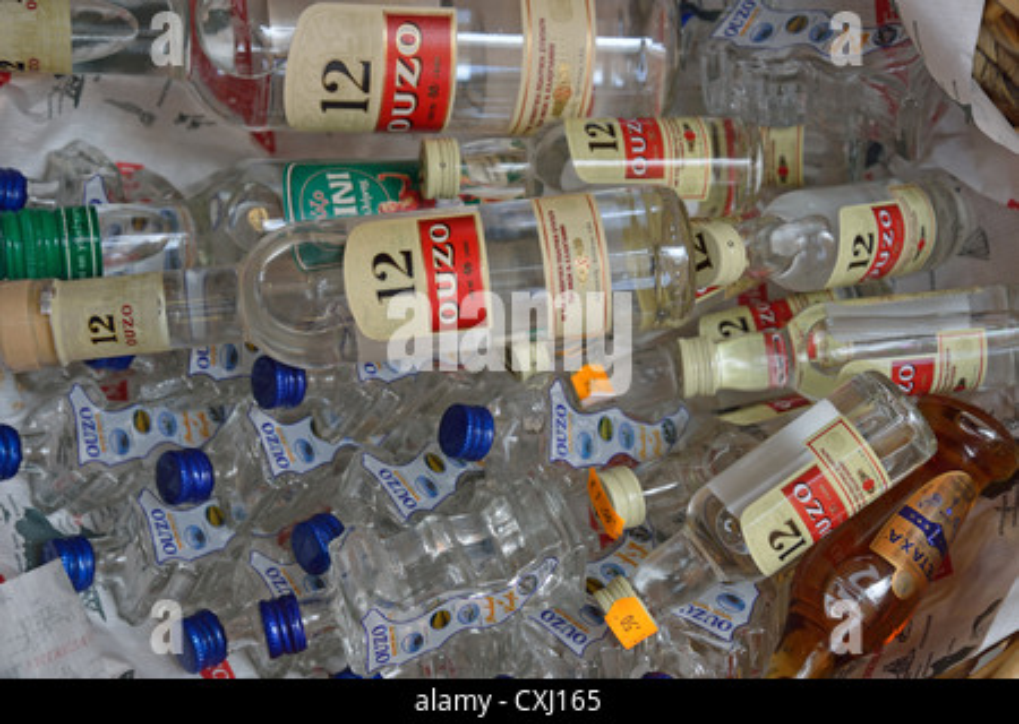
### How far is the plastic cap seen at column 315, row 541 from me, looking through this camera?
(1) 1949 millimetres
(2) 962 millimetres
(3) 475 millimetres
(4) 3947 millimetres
3

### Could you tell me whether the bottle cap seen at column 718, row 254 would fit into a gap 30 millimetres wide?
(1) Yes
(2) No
1

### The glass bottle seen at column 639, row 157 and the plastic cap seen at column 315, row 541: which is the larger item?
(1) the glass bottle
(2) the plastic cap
1

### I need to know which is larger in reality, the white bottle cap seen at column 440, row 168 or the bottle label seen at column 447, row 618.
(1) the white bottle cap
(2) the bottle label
2

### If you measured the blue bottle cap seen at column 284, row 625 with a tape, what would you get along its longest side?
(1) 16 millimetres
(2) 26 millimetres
1

